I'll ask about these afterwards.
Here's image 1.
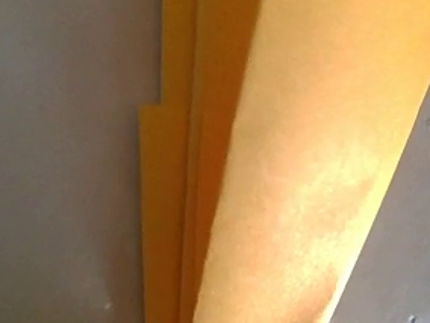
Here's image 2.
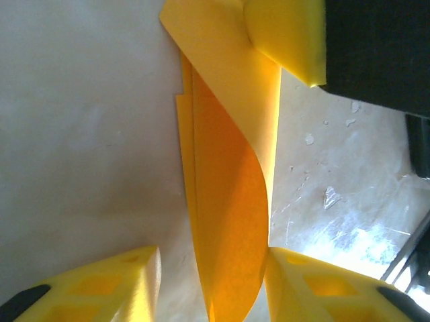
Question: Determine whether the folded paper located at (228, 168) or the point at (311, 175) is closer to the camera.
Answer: folded paper located at (228, 168)

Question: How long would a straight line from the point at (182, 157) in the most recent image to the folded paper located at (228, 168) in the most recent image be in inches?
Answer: 0.7

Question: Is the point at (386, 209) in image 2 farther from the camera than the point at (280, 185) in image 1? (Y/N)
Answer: Y

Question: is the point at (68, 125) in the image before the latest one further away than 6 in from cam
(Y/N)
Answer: N

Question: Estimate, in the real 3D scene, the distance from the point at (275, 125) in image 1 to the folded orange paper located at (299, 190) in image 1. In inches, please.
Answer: 0.4

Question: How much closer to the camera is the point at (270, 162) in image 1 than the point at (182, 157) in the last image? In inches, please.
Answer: 0.9

